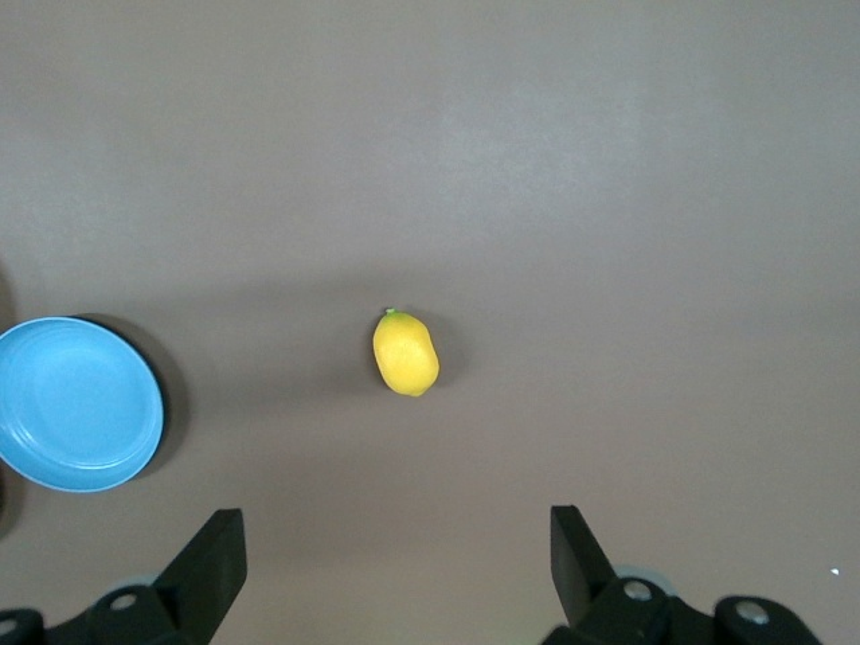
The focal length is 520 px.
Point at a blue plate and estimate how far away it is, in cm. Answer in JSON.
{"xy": [82, 409], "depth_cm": 57.2}
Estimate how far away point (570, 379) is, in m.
0.57
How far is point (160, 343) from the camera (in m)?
0.56
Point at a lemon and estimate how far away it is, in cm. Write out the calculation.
Position in the image: (405, 352)
Edges: (390, 310), (418, 395)
Span in pixels = √((418 − 390)² + (395 − 310)²) = 89 px
Physical span ≈ 9.2 cm
Depth = focal length × physical span ÷ span in pixels = 520 × 9.2 ÷ 89 = 53.8 cm
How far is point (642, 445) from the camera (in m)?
0.59
